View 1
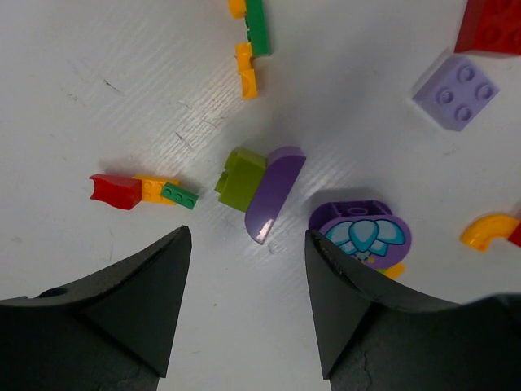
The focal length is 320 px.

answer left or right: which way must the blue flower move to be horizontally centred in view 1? left
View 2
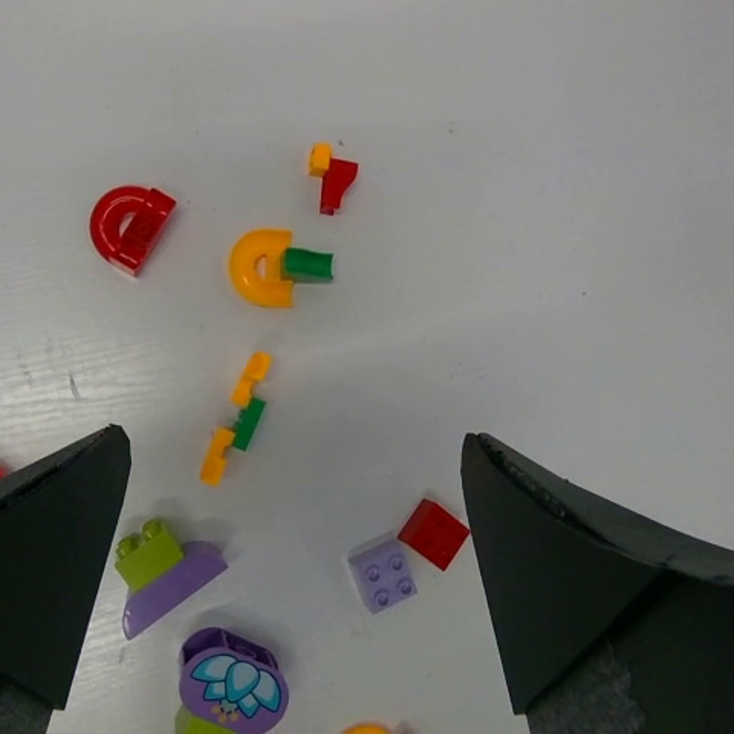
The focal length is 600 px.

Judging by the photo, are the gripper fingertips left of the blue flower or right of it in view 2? right
